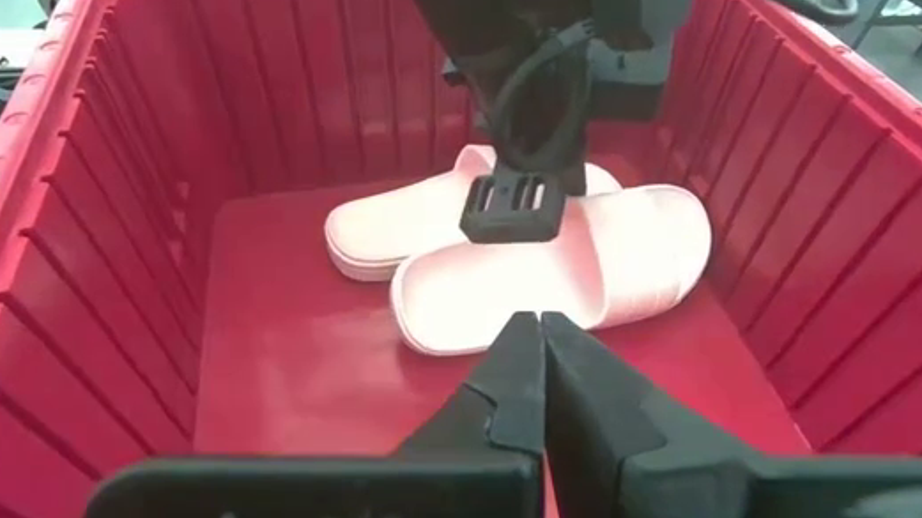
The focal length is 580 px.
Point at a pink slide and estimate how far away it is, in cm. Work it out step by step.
Location: (614, 271)
Edges: (391, 301), (711, 239)
Span in the image = √((711 - 391)² + (301 - 239)²) = 326 px
Actual span ≈ 24.9 cm
Distance from the camera = focal length × actual span / span in the image = 580 × 24.9 / 326 = 44.3 cm
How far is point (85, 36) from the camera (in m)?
0.320
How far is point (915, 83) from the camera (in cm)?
288.8
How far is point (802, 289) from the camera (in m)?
0.384
